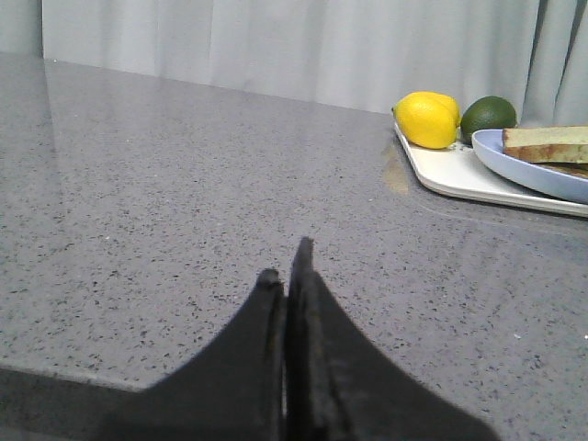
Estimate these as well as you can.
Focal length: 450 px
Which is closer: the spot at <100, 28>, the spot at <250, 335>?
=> the spot at <250, 335>
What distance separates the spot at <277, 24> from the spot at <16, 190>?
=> about 50.9 cm
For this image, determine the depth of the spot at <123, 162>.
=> about 41.4 cm
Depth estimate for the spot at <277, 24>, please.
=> about 72.6 cm
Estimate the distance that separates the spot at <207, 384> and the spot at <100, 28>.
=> about 82.3 cm
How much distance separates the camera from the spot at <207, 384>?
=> about 6.6 cm
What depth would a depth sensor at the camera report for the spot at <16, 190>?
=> about 33.6 cm
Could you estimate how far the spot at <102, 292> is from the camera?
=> about 24.1 cm
